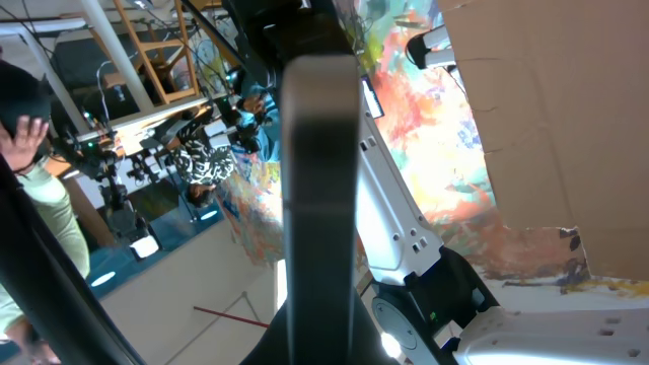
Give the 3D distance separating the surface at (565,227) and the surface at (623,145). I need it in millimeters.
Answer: Around 221 mm, point to point.
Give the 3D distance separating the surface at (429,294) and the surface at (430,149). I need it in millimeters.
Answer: Around 2319 mm, point to point.
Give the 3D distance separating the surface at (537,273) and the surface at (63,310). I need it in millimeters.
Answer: Around 2997 mm, point to point.
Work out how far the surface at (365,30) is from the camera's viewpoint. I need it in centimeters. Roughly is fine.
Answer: 227 cm, roughly.
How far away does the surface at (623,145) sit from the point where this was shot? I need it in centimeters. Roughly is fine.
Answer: 61 cm, roughly.
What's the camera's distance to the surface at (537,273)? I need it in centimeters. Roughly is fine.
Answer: Roughly 251 cm from the viewpoint.
